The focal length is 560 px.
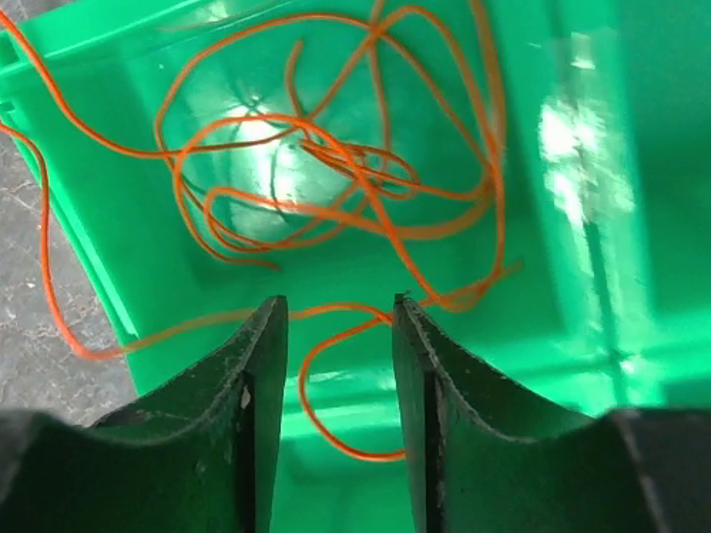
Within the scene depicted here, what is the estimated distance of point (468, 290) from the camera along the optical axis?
17.1 cm

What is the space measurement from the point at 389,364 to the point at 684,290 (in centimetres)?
7.6

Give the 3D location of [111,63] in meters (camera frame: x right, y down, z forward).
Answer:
(-0.090, -0.075, 0.199)

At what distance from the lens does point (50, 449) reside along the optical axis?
0.038 m

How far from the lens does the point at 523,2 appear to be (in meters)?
0.108

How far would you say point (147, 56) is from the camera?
20.2 centimetres

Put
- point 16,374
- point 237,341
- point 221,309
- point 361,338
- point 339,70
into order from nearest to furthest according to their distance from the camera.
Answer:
point 237,341 → point 361,338 → point 339,70 → point 221,309 → point 16,374

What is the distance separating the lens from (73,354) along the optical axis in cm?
28.4

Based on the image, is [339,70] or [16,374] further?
[16,374]

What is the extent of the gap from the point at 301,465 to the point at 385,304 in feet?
0.466

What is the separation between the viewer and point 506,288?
0.167 m

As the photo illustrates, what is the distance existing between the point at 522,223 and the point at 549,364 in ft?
0.220

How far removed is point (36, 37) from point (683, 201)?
7.43 inches

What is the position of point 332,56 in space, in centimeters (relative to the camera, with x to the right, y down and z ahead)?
(-0.8, -7.4, 19.3)

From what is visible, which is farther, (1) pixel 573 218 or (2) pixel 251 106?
(2) pixel 251 106

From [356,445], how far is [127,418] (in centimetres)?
21.3

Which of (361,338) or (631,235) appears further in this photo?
(361,338)

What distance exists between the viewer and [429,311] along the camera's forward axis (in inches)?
6.69

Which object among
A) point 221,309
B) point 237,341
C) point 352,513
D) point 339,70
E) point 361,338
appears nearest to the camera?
point 237,341

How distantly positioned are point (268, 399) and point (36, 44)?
0.330 feet

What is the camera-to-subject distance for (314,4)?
0.186 m

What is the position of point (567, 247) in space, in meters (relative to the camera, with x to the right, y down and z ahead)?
(0.049, -0.004, 0.129)

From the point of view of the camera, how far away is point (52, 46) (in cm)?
12.9
